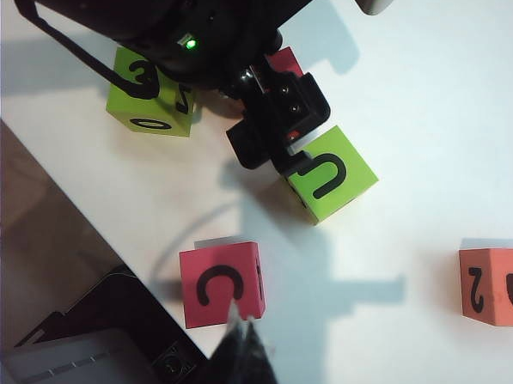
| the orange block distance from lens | 10.2 inches |
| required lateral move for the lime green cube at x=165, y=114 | Left |
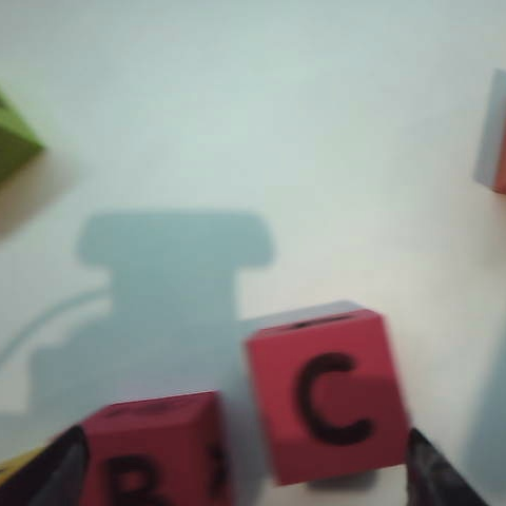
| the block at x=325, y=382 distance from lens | 6.5 inches |
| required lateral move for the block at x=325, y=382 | Right |
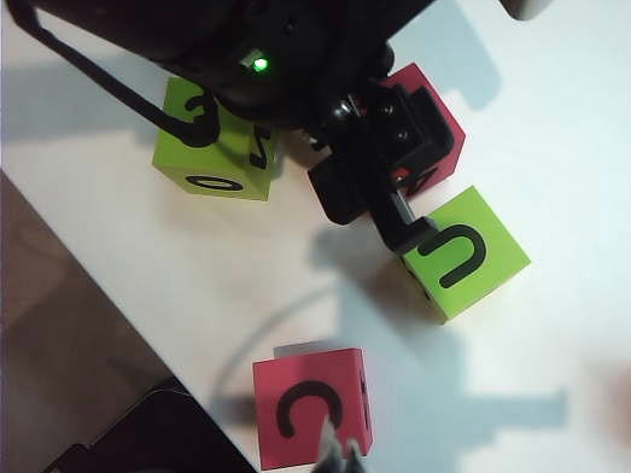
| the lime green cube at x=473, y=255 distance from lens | 11.0 inches |
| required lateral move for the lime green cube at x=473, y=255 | Right |
